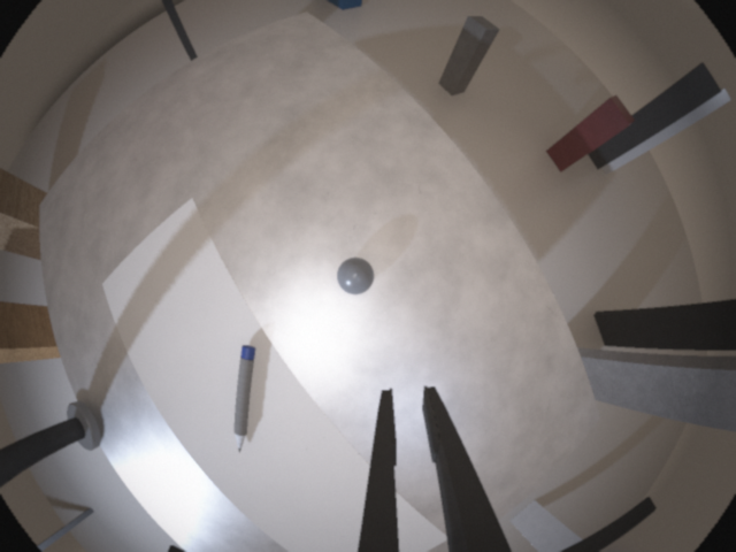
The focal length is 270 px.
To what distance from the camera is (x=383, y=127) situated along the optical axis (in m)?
0.333

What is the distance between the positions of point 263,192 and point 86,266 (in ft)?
1.139

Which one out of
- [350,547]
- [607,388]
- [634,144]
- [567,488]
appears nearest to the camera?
[350,547]

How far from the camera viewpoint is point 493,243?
0.325 meters

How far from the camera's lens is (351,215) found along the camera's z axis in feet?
1.019

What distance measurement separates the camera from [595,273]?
138.1 cm

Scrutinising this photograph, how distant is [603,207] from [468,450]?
2.247m

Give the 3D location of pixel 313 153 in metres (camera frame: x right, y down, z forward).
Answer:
(-0.071, -0.160, 0.318)

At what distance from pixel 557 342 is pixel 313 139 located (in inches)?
17.80

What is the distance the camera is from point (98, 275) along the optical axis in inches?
10.34

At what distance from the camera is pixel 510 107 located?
1.496 meters

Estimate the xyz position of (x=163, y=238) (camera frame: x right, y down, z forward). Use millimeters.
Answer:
(-276, -50, 283)

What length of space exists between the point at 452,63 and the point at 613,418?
2.864 metres

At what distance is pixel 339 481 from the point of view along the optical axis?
0.866ft

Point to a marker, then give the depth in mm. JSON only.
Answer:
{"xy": [244, 393], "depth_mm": 256}

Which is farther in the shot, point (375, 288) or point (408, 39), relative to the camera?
point (408, 39)

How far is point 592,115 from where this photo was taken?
0.964 meters

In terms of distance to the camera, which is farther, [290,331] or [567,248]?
[567,248]

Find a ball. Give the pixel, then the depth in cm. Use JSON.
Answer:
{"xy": [355, 275], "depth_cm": 26.1}
